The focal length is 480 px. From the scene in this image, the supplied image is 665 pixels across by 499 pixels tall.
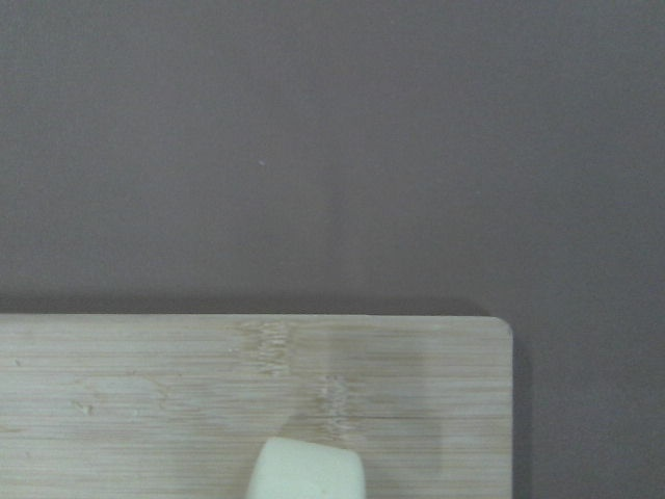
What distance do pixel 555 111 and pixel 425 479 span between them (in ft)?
0.481

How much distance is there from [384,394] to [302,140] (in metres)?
0.099

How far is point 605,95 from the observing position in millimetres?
189

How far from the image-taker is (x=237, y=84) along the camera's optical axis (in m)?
0.187

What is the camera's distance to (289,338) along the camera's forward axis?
17.0cm

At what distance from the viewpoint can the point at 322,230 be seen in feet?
0.616

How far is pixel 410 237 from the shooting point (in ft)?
0.617

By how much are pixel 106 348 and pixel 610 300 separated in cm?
19.0

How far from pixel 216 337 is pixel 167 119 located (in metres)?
0.086

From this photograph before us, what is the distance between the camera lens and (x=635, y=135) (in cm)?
18.9

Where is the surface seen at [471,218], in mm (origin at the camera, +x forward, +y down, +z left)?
(188, -13, -54)

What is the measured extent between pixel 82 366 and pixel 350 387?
9.4 cm

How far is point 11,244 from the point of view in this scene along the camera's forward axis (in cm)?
18.6

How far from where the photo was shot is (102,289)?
0.612 feet

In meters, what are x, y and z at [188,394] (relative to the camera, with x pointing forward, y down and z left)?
(0.170, 0.050, 0.051)

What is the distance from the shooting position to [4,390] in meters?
0.169

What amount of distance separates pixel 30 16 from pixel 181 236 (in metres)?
0.103

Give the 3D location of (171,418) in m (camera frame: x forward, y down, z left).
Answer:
(0.170, 0.058, 0.056)
